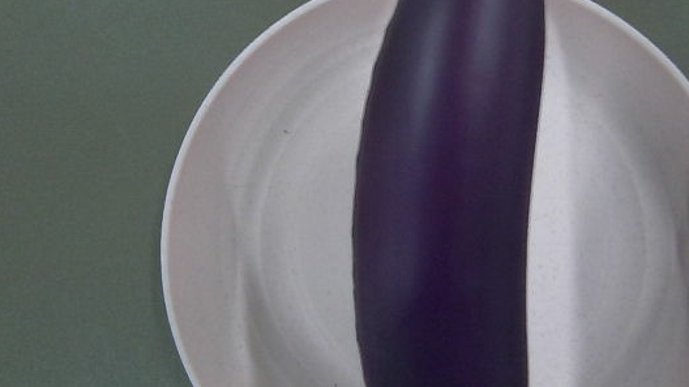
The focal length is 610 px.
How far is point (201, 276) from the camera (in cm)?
22.3
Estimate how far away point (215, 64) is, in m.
0.249
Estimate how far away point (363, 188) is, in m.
0.182
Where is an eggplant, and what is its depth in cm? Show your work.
Pixel: (446, 146)
Endpoints: (356, 171), (530, 180)
Size in the image = √((530 - 356)² + (180 - 171)²) = 174 px
True size ≈ 5.3 cm
Distance = focal length × true size / size in the image = 610 × 5.3 / 174 = 18.6 cm
